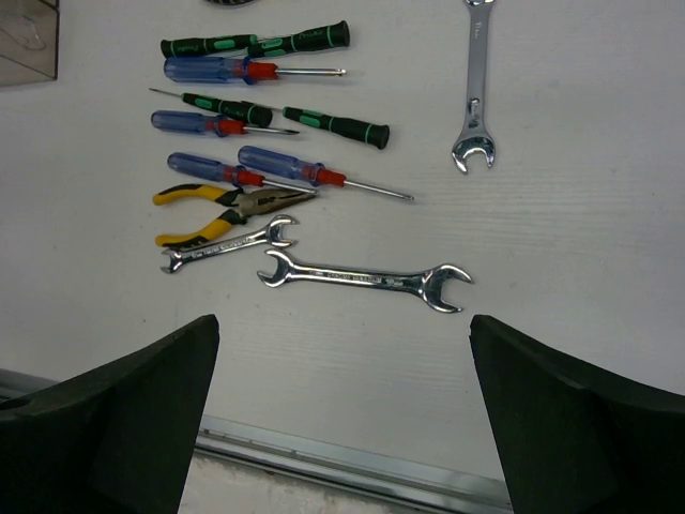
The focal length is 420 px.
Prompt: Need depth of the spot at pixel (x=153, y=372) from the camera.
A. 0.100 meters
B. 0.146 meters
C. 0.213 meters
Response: A

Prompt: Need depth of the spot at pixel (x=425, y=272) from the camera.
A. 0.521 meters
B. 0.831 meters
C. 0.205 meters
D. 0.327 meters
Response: D

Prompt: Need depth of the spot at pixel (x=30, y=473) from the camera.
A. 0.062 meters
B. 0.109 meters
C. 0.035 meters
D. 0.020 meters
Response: A

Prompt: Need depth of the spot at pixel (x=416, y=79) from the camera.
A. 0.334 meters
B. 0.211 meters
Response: A

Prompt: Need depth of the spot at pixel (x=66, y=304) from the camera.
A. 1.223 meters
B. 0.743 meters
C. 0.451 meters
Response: C

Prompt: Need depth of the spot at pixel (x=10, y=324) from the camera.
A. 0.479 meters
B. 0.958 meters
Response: A

